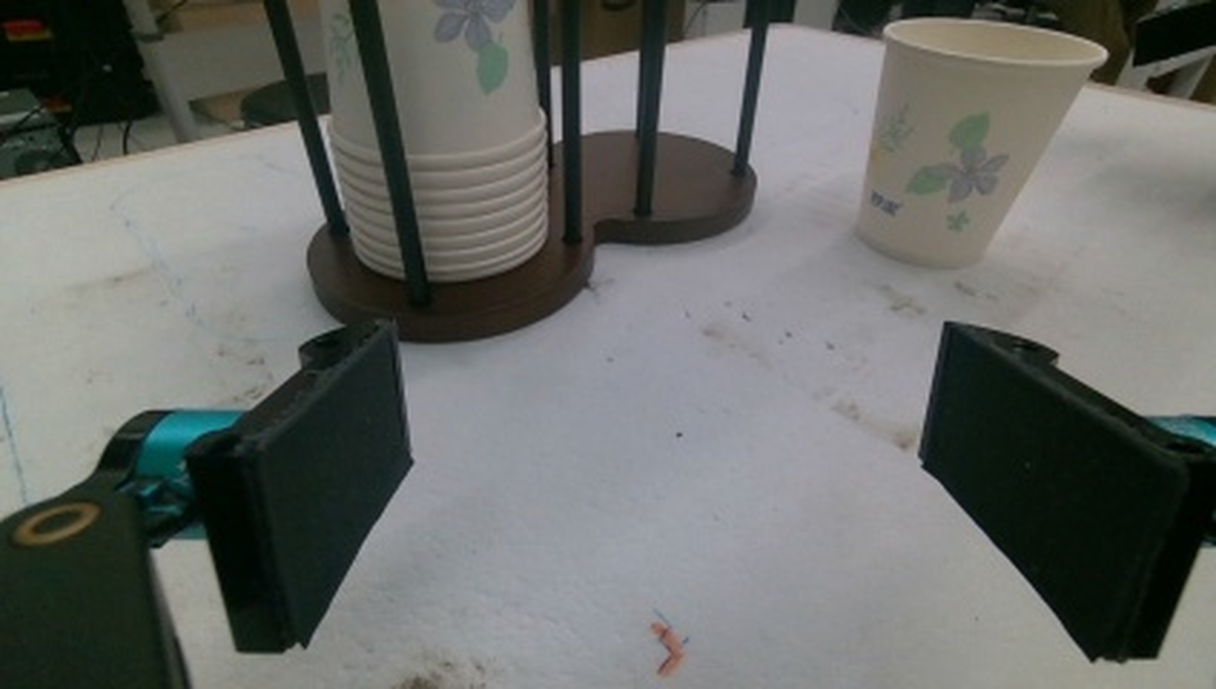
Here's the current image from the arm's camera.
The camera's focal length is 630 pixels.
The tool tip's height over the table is 5.1 cm.
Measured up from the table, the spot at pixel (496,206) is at 3.8 cm.
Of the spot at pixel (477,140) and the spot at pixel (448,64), the spot at pixel (477,140) is lower.
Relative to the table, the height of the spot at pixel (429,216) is 3.7 cm.
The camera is 12.6 cm above the table.
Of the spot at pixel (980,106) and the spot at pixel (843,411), the spot at pixel (980,106) is higher.
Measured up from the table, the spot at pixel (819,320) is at 0.0 cm.
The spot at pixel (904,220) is 1.7 cm above the table.
